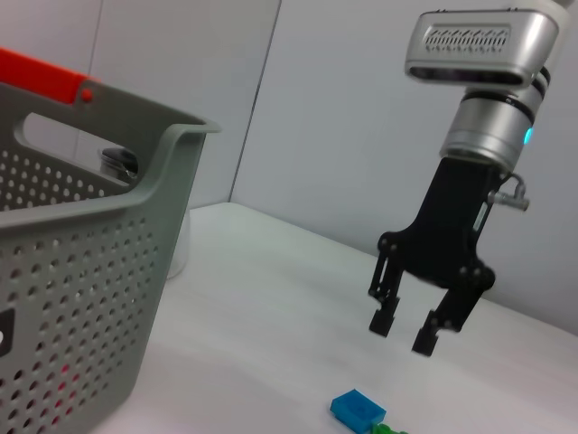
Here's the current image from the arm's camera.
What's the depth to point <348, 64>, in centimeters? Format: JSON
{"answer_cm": 86.4}

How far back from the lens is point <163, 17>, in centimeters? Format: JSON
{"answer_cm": 64.7}

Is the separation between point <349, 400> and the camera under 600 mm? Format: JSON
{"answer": true}

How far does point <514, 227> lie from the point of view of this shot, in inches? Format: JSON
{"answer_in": 32.3}

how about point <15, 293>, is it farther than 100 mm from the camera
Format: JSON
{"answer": true}

